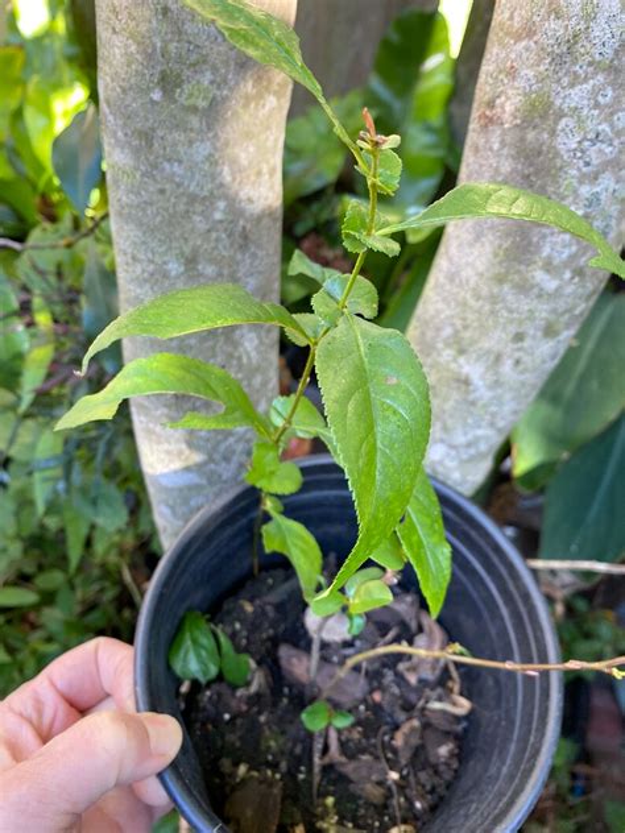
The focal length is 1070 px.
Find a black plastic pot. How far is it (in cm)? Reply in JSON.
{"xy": [468, 618], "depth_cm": 47.3}
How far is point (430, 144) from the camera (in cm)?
61.9
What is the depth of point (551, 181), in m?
0.382
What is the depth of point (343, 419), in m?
0.291
